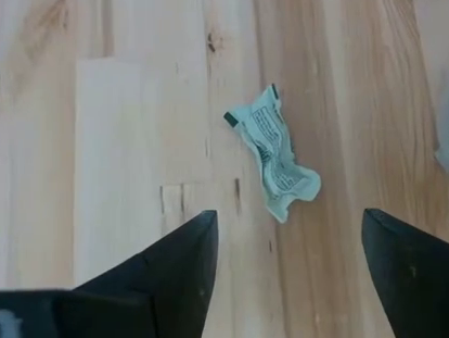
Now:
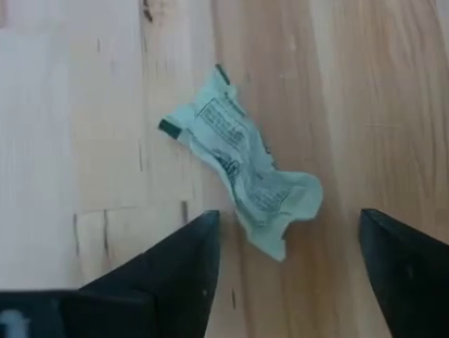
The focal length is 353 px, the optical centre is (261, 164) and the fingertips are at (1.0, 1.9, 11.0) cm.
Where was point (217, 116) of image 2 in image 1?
[263, 119]
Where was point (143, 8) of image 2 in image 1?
[208, 42]
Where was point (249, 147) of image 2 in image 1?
[281, 145]
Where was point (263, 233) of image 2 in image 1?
[275, 204]
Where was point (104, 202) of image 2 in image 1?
[181, 178]
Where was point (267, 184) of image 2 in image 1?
[286, 172]
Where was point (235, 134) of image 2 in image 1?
[273, 134]
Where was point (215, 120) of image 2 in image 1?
[261, 121]
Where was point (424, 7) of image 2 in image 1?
[411, 40]
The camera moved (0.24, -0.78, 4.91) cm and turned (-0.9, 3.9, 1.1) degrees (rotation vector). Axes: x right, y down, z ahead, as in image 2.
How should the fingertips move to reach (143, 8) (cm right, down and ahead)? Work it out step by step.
In image 1: (208, 42)
Lens distortion: small
With the camera's turn undone = (208, 42) rotated by (0.9, -3.9, -1.1) degrees = (180, 35)
Parallax in x = 180 - 143 = 37 px
Pixels from centre = 180 - 261 = -81 px
Depth = (focal length * move right - pixels from centre * move ahead) / parallax = (353 * 0.24 - (-81) * 4.91) / 37 = (84.72 - (-397.71)) / 37 = 482.43 / 37 = 13.0 cm
Right of the camera = (x - centre x) * depth / focal length = (143 - 261) * 13.0 / 353 = -4.3 cm
Down from the camera = (y - centre y) * depth / focal length = (8 - 164) * 13.0 / 353 = -5.7 cm
From the fingertips = (right, down, depth) - fingertips = (-4.3, -5.7, 13.0) - (1.0, 1.9, 11.0) = (-5.3, -7.6, 2.0) cm
Is that point where the fingertips would close? no
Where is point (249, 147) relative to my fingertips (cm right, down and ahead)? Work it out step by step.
In image 1: (281, 145)
Lens distortion: small
With the camera's turn undone = (281, 145) rotated by (0.9, -3.9, -1.1) degrees = (257, 139)
Parallax in x = 257 - 249 = 8 px, too small to triangulate
Depth ~ 11.1 cm
Right of the camera = (x - centre x) * depth / focal length = (249 - 261) * 11.1 / 353 = -0.4 cm
Down from the camera = (y - centre y) * depth / focal length = (147 - 164) * 11.1 / 353 = -0.5 cm
From the fingertips = (right, down, depth) - fingertips = (-0.4, -0.5, 11.1) - (1.0, 1.9, 11.0) = (-1.4, -2.4, 0.1) cm
Is that point where the fingertips would close? no
